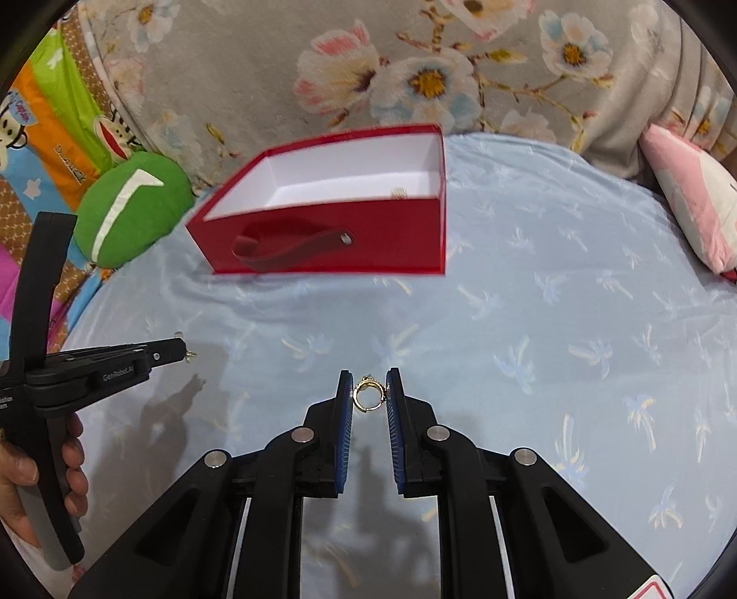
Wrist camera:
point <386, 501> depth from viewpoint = 15.7 centimetres
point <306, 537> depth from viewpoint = 14.3 centimetres
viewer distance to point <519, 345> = 21.9 centimetres
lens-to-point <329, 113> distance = 47.4 centimetres
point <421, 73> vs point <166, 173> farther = point <166, 173>
